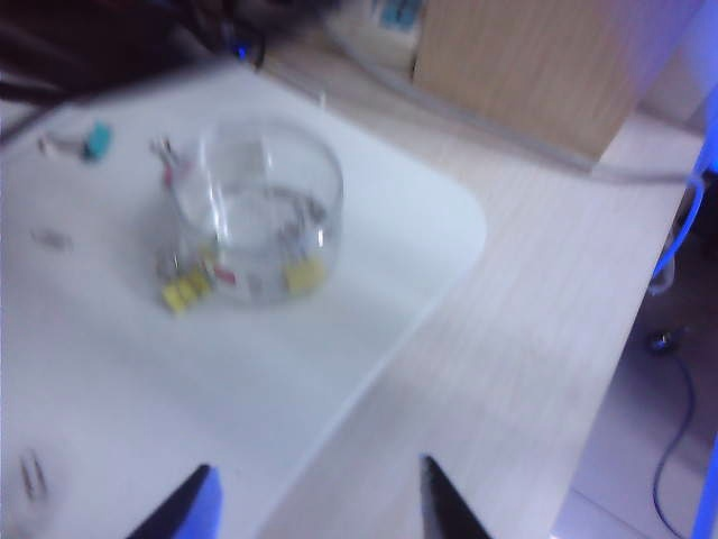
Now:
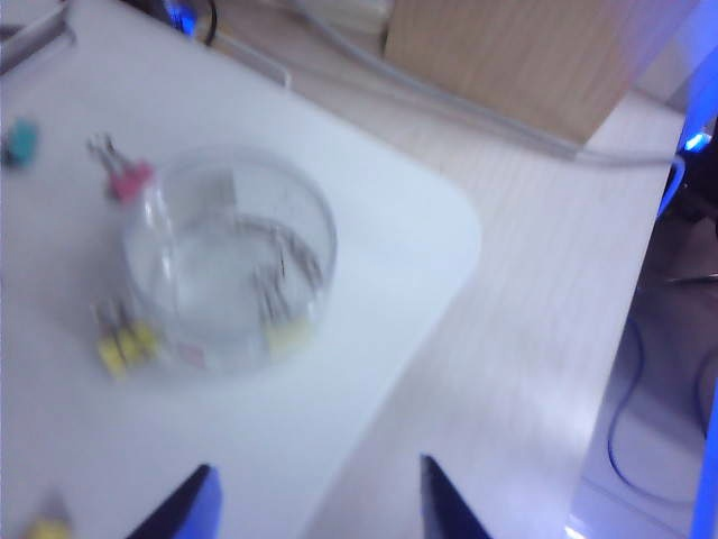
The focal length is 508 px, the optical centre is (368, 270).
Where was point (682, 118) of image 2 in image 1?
[701, 139]
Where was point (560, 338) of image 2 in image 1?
[565, 334]
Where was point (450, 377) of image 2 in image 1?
[455, 362]
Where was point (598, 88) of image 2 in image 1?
[606, 105]
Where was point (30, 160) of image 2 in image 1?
[104, 154]
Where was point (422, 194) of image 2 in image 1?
[433, 193]
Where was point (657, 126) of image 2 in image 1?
[675, 146]
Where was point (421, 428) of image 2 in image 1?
[424, 404]
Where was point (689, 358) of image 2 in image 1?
out of view
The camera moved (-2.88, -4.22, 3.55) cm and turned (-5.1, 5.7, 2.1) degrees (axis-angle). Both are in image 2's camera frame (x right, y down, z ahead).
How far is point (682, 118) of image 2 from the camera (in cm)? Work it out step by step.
Same point in image 1: (701, 139)
Lens distortion: small
Corrected for the turn = (701, 139) rotated by (5.1, -5.7, -2.1) degrees = (635, 88)
Disparity in x = 635 - 682 = -47 px
Pixels from centre = 635 - 368 = 267 px
Depth = (focal length * move right - pixels from centre * move ahead) / disparity = (508 * (-2.88) - 267 * 3.55) / (-47) = (-1463.04 - 947.85) / (-47) = -2410.89 / (-47) = 51.3 cm
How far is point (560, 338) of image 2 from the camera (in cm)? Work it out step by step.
Same point in image 1: (565, 334)
Lens distortion: small
Corrected for the turn = (565, 334) rotated by (5.1, -5.7, -2.1) degrees = (509, 281)
Disparity in y = 281 - 338 = -57 px
Pixels from centre = 281 - 270 = 11 px
Depth = (focal length * move down - pixels from centre * move ahead) / disparity = (508 * (-4.22) - 11 * 3.55) / (-57) = (-2143.76 - 39.05) / (-57) = -2182.81 / (-57) = 38.3 cm
